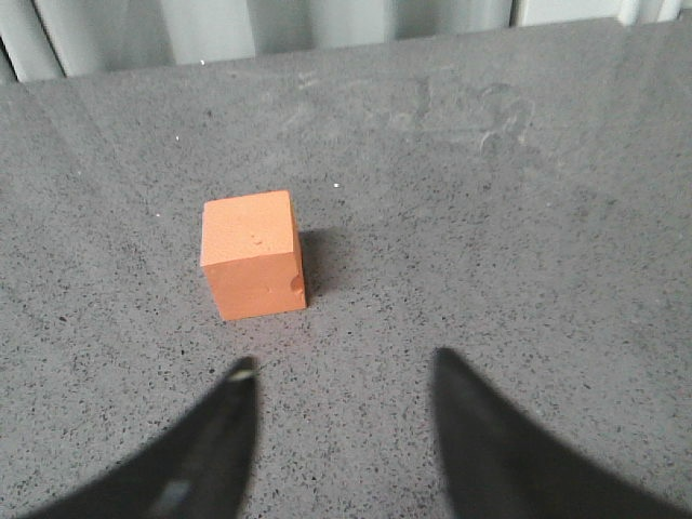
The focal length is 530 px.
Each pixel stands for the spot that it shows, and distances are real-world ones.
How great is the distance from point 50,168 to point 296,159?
0.779 ft

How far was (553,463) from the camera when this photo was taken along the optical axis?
71mm

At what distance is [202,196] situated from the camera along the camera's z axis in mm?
466

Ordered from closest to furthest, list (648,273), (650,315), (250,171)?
(650,315)
(648,273)
(250,171)

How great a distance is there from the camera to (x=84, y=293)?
1.322 feet

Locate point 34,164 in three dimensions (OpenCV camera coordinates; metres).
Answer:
(-0.297, -0.079, 0.516)

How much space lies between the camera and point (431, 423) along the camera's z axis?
311mm

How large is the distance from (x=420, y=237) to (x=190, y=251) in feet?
0.59

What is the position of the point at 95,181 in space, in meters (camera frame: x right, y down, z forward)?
(-0.227, -0.060, 0.492)

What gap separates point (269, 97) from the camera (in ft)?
1.85

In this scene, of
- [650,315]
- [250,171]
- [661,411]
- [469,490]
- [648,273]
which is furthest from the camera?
[250,171]

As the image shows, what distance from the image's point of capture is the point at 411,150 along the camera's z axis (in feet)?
1.59

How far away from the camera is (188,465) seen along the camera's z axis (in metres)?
0.07

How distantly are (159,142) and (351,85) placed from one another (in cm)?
20.6

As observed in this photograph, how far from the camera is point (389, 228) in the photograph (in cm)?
42.2

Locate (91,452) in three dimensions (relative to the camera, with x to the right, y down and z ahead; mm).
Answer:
(-149, 122, 319)

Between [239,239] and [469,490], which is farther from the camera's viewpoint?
[239,239]

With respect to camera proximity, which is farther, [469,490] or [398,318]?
[398,318]

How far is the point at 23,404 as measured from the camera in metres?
0.34

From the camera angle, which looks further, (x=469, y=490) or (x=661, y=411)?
(x=661, y=411)

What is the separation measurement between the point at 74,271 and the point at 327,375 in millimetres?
223

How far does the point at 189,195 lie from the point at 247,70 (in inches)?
8.09

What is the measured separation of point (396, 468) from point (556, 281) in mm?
173
